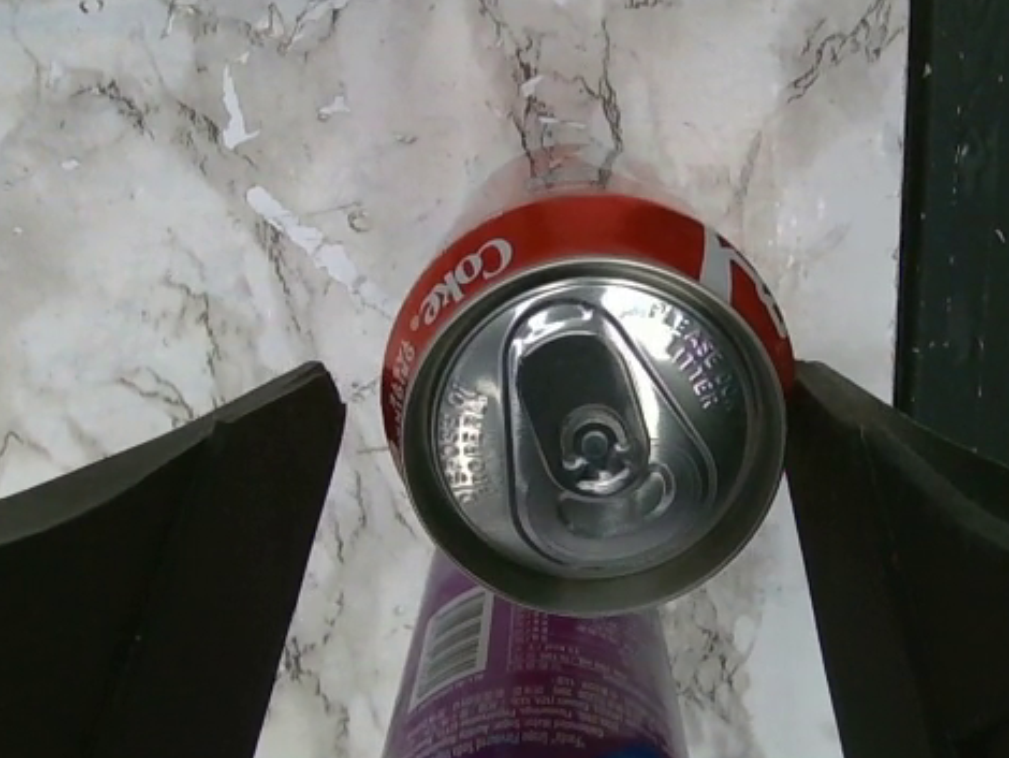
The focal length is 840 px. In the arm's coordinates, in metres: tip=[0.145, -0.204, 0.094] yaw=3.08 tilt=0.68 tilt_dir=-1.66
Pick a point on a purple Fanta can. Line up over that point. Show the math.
Purple Fanta can: pixel (516, 694)
Spot straight below the gripper: (557, 382)
Gap right in the picture ≈ -0.008 m
Gap up in the picture ≈ -0.061 m
Picture right, in the arm's axes = (cos(yaw), sin(yaw)) = (cos(3.08), sin(3.08)) = (-0.998, 0.062)
Picture up, in the arm's axes = (-sin(yaw), cos(yaw)) = (-0.062, -0.998)
Move = gap right × picture right + gap up × picture up = -0.008 × (-0.998, 0.062) + (-0.061) × (-0.062, -0.998) = (0.012, 0.060) m
New position = tip + move = (0.145, -0.204) + (0.012, 0.060) = (0.157, -0.144) m
Length of the move = √(0.012² + 0.060²) = 0.061 m
Lined up before moving (within 0.02 m)? 0.061 ≥ 0.02, so no
